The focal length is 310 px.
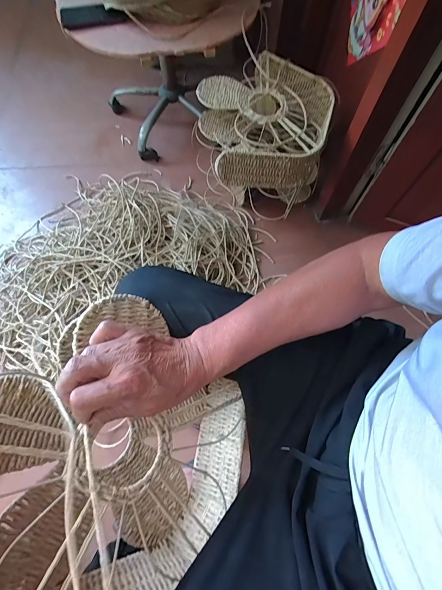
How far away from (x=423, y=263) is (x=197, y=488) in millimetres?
443

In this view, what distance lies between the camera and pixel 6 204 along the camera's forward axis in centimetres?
103.3

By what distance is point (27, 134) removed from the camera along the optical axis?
44.05 inches

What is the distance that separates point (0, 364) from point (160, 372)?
727 mm

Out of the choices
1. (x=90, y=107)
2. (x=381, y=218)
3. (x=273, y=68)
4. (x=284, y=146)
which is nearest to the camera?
(x=284, y=146)

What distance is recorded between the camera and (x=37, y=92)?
1.101m

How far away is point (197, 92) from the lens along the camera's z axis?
76.1 centimetres

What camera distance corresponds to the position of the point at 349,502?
1.024ft

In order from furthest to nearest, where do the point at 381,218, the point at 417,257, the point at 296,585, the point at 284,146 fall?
the point at 381,218 > the point at 284,146 > the point at 296,585 > the point at 417,257

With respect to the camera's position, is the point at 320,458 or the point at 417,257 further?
the point at 320,458

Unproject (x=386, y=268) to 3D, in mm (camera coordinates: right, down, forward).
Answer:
(173, -28, 322)

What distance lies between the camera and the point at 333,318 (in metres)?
0.357

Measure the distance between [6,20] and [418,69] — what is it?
184.9 centimetres

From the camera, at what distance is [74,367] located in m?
0.292

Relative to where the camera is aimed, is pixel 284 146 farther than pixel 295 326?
Yes

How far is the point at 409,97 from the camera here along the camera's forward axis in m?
0.675

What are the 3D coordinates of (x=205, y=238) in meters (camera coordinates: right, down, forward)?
(-0.046, -0.169, 0.913)

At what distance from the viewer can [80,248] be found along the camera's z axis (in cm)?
85.9

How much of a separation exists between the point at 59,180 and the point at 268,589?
119.2 cm

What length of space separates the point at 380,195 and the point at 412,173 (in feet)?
0.340

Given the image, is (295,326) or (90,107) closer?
(295,326)

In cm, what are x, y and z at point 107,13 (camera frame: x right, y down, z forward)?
(-27.1, -67.3, 73.6)

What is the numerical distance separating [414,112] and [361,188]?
22.2cm
